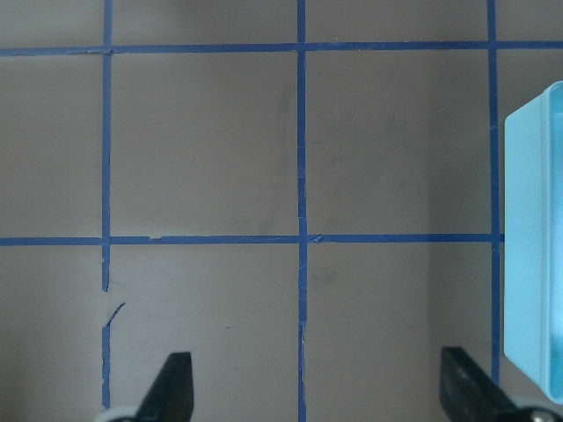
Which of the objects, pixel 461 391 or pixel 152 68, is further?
pixel 152 68

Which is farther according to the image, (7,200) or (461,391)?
(7,200)

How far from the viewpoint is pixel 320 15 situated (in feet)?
1.667

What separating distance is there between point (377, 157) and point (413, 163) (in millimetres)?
46

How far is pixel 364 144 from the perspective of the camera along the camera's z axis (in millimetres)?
508

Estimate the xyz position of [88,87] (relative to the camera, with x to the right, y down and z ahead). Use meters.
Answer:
(-0.250, -0.153, 0.512)

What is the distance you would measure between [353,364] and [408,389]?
76mm

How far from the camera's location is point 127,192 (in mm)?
511

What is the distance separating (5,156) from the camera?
0.513 meters

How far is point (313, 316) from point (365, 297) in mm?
69

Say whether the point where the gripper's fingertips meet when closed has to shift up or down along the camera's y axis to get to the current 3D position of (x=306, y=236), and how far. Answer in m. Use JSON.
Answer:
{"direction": "up", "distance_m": 0.025}

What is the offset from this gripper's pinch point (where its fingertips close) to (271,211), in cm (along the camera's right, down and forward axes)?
(-3.0, -5.6, 35.0)

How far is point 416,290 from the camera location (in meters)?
0.507

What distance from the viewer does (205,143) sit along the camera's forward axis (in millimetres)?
510

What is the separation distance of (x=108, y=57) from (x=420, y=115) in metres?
0.399

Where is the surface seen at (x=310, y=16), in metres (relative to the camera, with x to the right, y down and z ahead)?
(0.029, -0.241, 0.508)

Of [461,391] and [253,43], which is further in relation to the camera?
[253,43]

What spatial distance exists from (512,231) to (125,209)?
475 mm

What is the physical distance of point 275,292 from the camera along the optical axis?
1.671 feet

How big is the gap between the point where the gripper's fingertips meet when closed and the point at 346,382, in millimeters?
388

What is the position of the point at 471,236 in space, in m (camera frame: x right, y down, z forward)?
(0.229, 0.035, 0.506)

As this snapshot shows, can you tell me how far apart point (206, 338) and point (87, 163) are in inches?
10.53

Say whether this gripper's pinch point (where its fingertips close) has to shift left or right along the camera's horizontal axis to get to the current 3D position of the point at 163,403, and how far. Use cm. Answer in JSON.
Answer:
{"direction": "left", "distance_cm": 4.5}

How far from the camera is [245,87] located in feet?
1.672

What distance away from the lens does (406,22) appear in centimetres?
50.7
